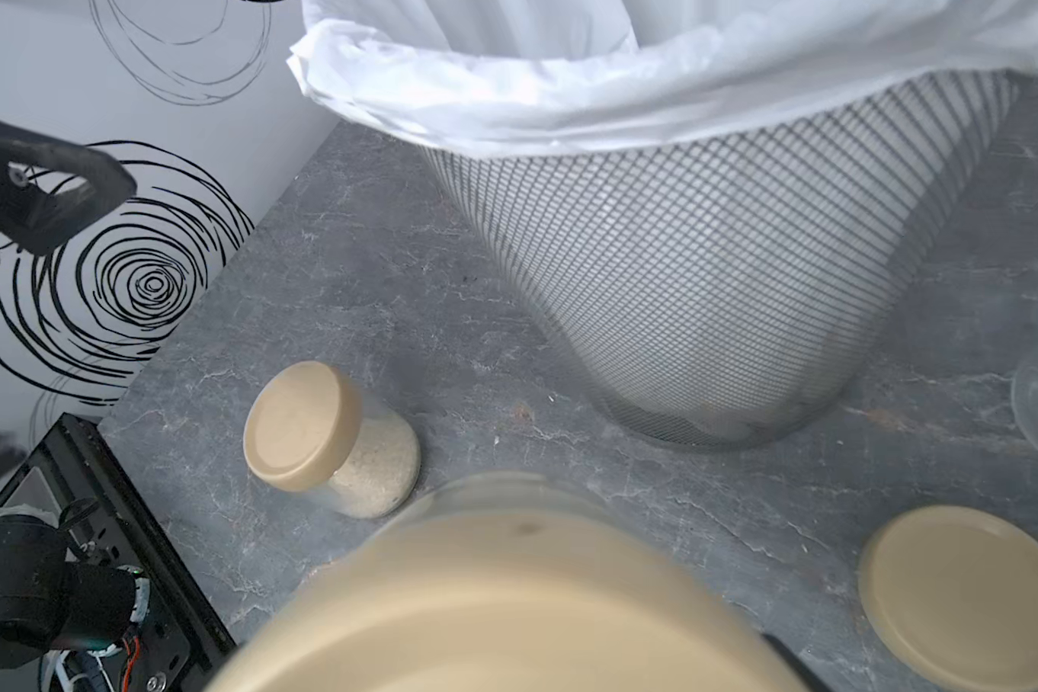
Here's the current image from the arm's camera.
Q: Can you estimate how long the jar at (331, 443) is?
A: 0.127 m
